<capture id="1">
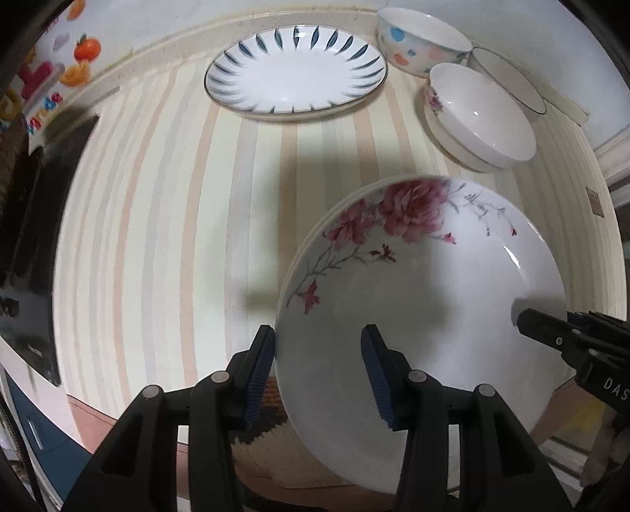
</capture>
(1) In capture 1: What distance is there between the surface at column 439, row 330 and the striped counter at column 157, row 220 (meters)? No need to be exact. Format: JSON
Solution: {"answer_m": 0.23}
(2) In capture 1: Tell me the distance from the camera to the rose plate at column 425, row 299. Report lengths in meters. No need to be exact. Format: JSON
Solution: {"answer_m": 0.14}
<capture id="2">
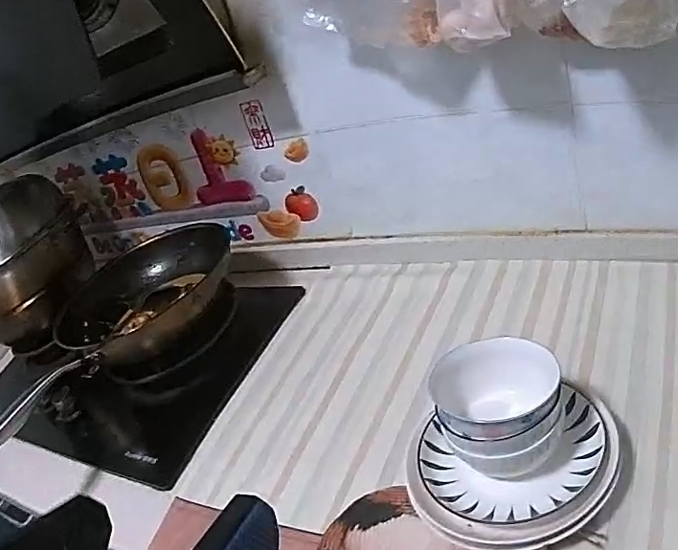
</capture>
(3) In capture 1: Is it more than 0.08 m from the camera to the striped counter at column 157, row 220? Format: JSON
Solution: {"answer": true}
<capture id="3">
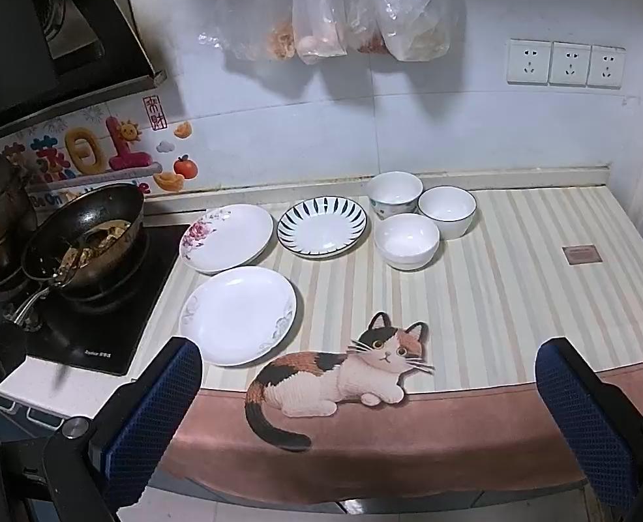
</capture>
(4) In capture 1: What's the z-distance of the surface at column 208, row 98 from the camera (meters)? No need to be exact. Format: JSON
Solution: {"answer_m": 0.19}
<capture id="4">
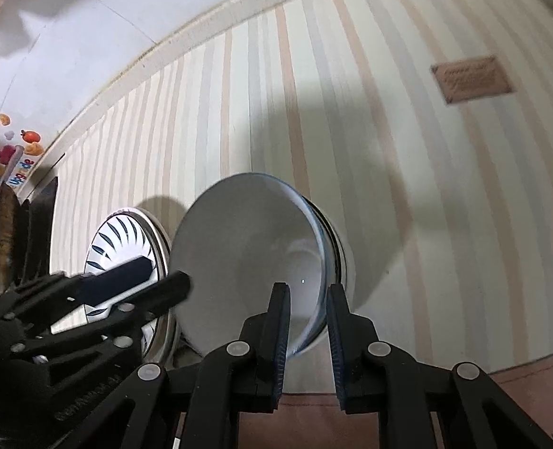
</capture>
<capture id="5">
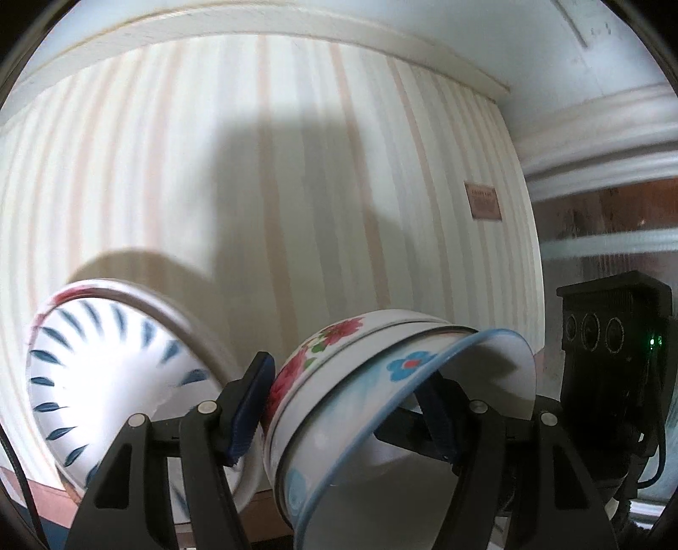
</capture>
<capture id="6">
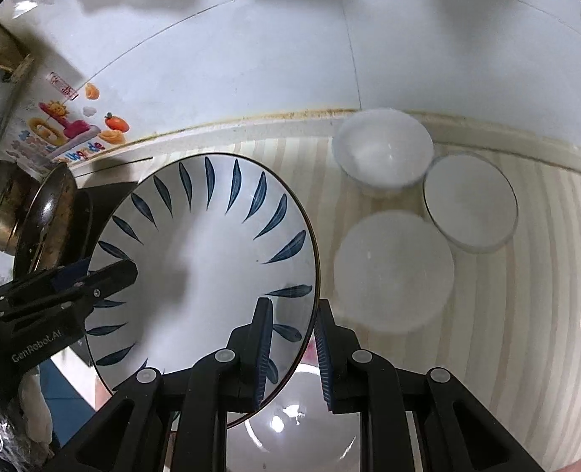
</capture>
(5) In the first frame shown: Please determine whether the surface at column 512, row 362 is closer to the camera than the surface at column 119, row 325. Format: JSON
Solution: {"answer": true}
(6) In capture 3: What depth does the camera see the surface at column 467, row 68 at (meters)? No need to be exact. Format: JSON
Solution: {"answer_m": 0.65}
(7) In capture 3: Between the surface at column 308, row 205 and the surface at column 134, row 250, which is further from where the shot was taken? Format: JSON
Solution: {"answer": "surface at column 308, row 205"}
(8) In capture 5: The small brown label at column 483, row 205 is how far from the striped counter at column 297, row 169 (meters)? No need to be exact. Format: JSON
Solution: {"answer_m": 0.24}
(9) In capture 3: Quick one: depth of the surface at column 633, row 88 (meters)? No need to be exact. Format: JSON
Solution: {"answer_m": 0.60}
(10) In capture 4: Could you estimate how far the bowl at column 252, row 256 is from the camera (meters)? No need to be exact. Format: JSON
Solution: {"answer_m": 0.19}
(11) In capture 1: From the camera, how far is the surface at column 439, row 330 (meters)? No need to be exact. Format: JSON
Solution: {"answer_m": 0.14}
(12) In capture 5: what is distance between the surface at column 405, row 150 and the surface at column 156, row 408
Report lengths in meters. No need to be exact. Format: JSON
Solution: {"answer_m": 0.32}
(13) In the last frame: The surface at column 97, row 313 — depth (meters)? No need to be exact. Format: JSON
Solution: {"answer_m": 0.15}
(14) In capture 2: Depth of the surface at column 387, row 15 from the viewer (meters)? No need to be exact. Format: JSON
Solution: {"answer_m": 0.63}
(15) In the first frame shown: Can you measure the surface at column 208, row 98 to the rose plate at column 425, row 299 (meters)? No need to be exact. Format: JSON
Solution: {"answer_m": 0.27}
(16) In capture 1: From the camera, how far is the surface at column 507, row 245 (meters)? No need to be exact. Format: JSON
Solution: {"answer_m": 0.12}
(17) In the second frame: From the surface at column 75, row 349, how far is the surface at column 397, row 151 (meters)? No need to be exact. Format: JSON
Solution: {"answer_m": 0.52}
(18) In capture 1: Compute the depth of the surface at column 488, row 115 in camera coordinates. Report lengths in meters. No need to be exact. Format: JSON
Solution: {"answer_m": 0.13}
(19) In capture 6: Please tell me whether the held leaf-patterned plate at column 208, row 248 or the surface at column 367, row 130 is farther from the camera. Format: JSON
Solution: {"answer": "surface at column 367, row 130"}
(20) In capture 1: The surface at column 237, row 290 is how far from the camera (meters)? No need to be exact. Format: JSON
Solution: {"answer_m": 0.16}
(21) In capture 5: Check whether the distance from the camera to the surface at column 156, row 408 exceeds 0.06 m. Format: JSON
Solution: {"answer": true}
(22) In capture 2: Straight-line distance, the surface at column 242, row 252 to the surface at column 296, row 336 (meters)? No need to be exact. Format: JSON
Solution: {"answer_m": 0.27}
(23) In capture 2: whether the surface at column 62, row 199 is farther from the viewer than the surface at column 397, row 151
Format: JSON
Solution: {"answer": true}
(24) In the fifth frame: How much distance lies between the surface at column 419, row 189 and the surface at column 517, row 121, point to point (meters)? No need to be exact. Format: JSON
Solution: {"answer_m": 0.37}
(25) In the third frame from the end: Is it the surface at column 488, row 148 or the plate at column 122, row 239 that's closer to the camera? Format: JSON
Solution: {"answer": "surface at column 488, row 148"}
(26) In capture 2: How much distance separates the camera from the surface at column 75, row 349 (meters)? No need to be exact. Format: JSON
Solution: {"answer_m": 0.75}
